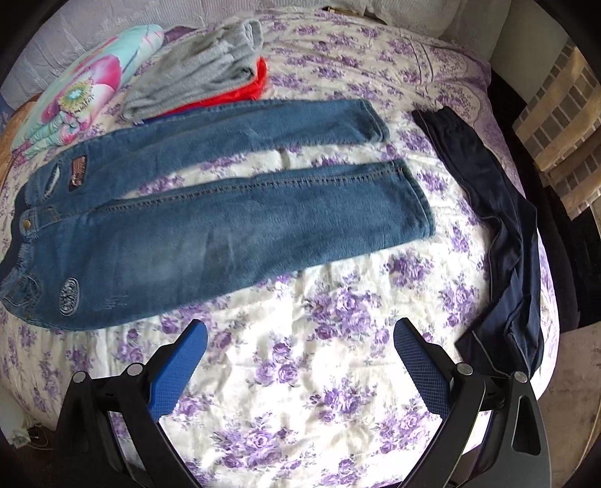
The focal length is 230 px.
The blue jeans at pixel [225, 210] is at a depth of 233 millimetres.
The distance between the lens and the bed at pixel [319, 357] is 206 millimetres.
The camera is separated from the spot at pixel [271, 446] by 165 millimetres.
The spot at pixel [228, 327] is at a depth of 204 millimetres.
